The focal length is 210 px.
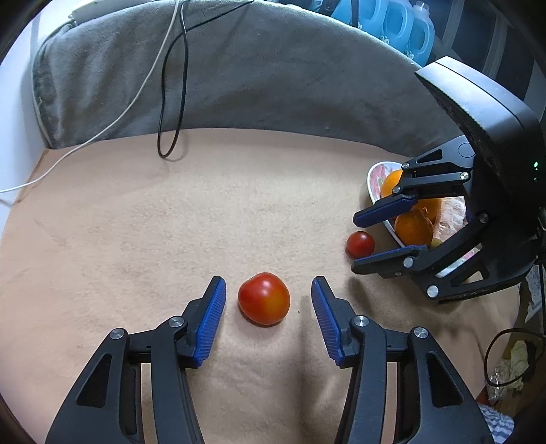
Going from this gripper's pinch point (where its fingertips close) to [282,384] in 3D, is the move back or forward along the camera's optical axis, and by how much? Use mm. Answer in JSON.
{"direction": "back", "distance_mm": 27}

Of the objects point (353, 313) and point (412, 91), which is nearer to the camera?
point (353, 313)

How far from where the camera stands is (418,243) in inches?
5.80

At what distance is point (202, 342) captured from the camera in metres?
0.072

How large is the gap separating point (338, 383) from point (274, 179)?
193 mm

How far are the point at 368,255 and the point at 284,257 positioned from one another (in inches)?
2.88

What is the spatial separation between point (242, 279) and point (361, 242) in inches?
3.99

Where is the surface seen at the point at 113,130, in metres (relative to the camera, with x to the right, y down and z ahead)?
(-0.221, -0.137, 0.213)

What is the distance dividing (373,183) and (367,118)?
154mm

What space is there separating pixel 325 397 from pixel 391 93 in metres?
0.387

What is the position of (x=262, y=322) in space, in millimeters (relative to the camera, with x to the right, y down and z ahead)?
(-4, 58, 118)

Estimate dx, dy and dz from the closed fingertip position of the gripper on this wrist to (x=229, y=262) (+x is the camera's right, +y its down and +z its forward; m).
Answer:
(-0.029, -0.009, 0.021)

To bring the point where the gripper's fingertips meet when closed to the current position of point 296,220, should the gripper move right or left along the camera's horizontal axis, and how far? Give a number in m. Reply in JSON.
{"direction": "right", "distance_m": 0.024}

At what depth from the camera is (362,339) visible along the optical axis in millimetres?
64

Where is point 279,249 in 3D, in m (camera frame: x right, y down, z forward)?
(0.008, 0.018, 0.166)

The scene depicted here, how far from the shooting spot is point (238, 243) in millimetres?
162

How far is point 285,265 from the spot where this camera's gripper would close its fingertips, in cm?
3.1

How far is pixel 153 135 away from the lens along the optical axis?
0.233 m

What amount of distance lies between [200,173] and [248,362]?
0.174m

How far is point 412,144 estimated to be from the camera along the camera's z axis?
33.7 centimetres

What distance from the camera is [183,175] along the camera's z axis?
0.638 feet

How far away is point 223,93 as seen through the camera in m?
0.223

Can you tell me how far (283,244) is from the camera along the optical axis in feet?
0.557

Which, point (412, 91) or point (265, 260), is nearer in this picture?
point (265, 260)

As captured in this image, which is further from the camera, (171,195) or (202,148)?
(202,148)

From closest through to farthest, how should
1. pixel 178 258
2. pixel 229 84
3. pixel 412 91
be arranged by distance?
pixel 178 258 < pixel 229 84 < pixel 412 91

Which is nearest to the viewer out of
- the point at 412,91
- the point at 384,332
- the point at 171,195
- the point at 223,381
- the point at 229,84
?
the point at 384,332
